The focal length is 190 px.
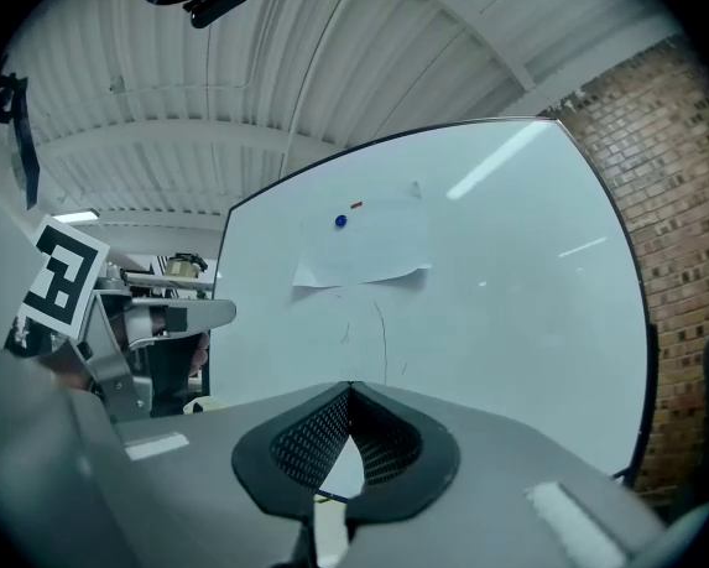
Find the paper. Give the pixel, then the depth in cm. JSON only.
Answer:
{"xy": [366, 250], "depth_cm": 37.4}

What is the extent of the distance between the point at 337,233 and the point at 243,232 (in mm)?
379

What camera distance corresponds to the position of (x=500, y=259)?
27.6cm

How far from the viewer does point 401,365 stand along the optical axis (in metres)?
0.30

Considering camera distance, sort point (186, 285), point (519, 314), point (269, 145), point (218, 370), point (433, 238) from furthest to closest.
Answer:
1. point (186, 285)
2. point (269, 145)
3. point (218, 370)
4. point (433, 238)
5. point (519, 314)

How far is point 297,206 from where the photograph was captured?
48.6 centimetres

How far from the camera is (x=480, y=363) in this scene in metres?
0.25

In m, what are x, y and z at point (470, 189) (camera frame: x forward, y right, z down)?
(0.319, 0.232, -0.189)

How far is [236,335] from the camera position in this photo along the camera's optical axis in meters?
0.47

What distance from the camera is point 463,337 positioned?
0.27m

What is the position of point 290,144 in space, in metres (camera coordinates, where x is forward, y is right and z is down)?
(1.265, -0.509, -1.138)

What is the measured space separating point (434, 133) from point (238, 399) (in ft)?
2.89

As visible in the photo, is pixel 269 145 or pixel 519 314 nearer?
pixel 519 314

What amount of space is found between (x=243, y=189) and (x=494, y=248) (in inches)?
99.00

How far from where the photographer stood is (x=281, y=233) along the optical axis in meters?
0.48

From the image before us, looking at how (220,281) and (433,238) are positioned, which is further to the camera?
(220,281)

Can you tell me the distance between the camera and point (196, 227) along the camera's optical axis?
7.109ft

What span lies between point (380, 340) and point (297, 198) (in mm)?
439
